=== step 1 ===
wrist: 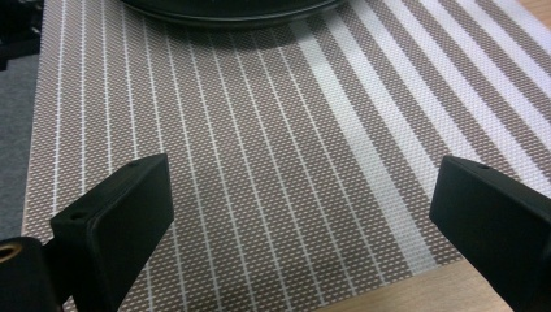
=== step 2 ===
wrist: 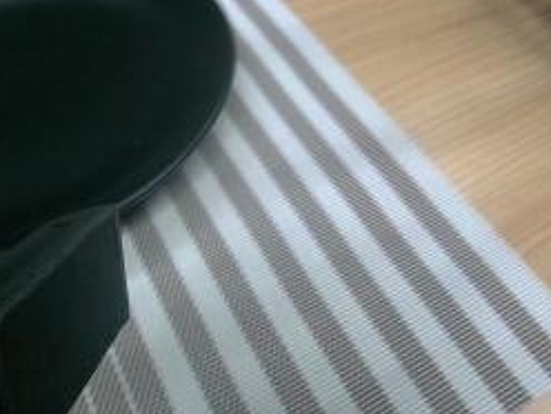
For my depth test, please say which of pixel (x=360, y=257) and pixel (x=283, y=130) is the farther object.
Pixel (x=283, y=130).

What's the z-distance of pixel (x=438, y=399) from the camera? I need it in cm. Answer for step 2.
~17.0 centimeters.

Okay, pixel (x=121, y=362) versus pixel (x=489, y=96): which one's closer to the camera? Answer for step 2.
Pixel (x=121, y=362).

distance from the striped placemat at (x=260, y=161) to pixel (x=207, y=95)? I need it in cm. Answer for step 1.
~5.1 centimeters.

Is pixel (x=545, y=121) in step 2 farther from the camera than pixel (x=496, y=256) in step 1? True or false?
True.

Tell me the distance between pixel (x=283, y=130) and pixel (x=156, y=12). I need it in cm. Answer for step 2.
~10.5 centimeters.

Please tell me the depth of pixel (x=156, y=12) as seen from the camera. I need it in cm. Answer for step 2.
~27.5 centimeters.

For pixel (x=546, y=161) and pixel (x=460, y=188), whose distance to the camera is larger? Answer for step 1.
Pixel (x=546, y=161).

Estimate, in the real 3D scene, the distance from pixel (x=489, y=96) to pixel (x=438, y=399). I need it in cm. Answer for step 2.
~16.3 centimeters.

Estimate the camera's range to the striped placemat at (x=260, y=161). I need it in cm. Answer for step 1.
~13.6 centimeters.

